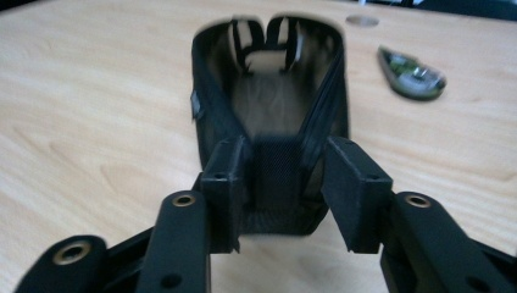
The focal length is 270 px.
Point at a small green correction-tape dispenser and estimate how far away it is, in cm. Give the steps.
Pixel: (417, 82)
Endpoints: (382, 68), (442, 88)
Size in pixels = sqrt((442 - 382)^2 + (88 - 68)^2) = 63 px
Physical size: about 6.2 cm
Depth = focal length * physical size / size in pixels = 270 * 6.2 / 63 = 26.6 cm
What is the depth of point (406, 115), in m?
0.242
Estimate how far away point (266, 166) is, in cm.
9.9
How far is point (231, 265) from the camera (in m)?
0.147
